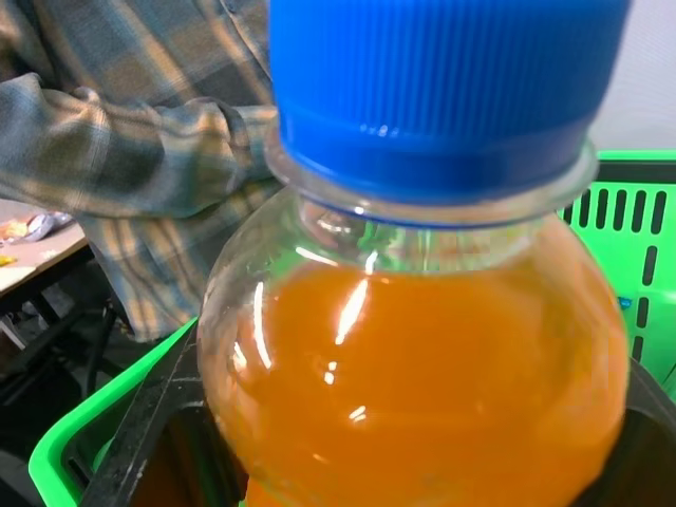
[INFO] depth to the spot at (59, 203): 39.1 cm
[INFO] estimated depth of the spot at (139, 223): 46.9 cm
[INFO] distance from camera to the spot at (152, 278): 50.7 cm
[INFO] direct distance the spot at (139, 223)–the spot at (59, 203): 8.9 cm
